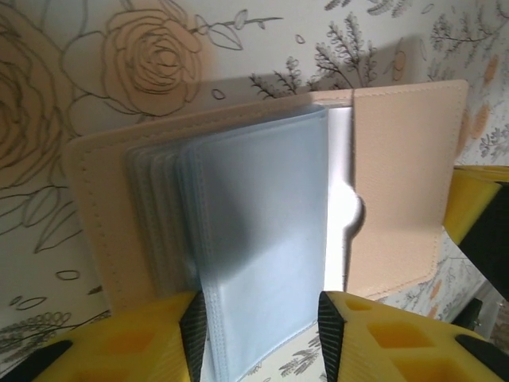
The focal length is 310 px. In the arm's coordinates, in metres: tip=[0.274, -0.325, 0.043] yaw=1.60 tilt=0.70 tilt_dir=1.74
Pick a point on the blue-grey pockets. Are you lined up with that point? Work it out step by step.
Blue-grey pockets: pixel (262, 231)
Spot straight below the gripper: (237, 283)
Gap right in the image ≈ 0.011 m
Gap up in the image ≈ 0.016 m
Image right, in the arm's axes = (cos(yaw), sin(yaw)) = (cos(1.60), sin(1.60)) = (-0.029, 1.000)
Image up, in the arm's axes = (-sin(yaw), cos(yaw)) = (-1.000, -0.029)
Move = gap right × image right + gap up × image up = 0.011 × (-0.029, 1.000) + 0.016 × (-1.000, -0.029) = (-0.016, 0.011) m
Target = tip + move = (0.274, -0.325) + (-0.016, 0.011) = (0.258, -0.314) m
Length of the move = √((-0.016)² + 0.011²) = 0.019 m
Lined up (within 0.02 m)? 0.019 < 0.02, so yes
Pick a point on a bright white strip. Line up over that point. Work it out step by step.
Bright white strip: pixel (338, 199)
Spot straight below the gripper: (237, 283)
Gap right in the image ≈ 0.056 m
Gap up in the image ≈ 0.013 m
Image right, in the arm's axes = (cos(yaw), sin(yaw)) = (cos(1.60), sin(1.60)) = (-0.029, 1.000)
Image up, in the arm's axes = (-sin(yaw), cos(yaw)) = (-1.000, -0.029)
Move = gap right × image right + gap up × image up = 0.056 × (-0.029, 1.000) + 0.013 × (-1.000, -0.029) = (-0.015, 0.056) m
Target = tip + move = (0.274, -0.325) + (-0.015, 0.056) = (0.259, -0.269) m
Length of the move = √((-0.015)² + 0.056²) = 0.058 m
Lined up before the move (within 0.02 m)? 0.058 ≥ 0.02, so no
